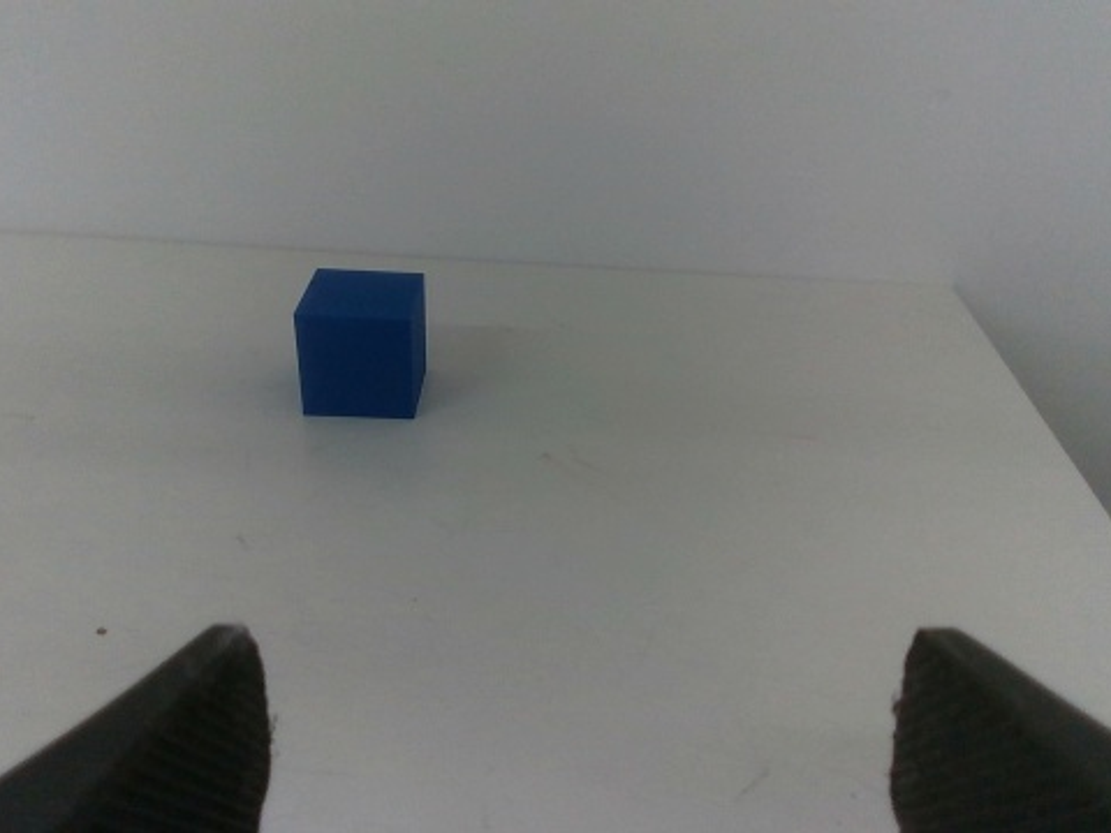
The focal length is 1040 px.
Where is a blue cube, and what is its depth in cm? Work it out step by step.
Position in the image: (359, 311)
Edge pixels: (359, 271), (359, 415)
Size in pixels = 415 − 271 = 144 px
Actual size ≈ 6.7 cm
Depth = focal length × actual size ÷ size in pixels = 1040 × 6.7 ÷ 144 = 48.4 cm
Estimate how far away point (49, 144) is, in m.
0.635
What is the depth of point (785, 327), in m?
0.579
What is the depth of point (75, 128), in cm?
62.9
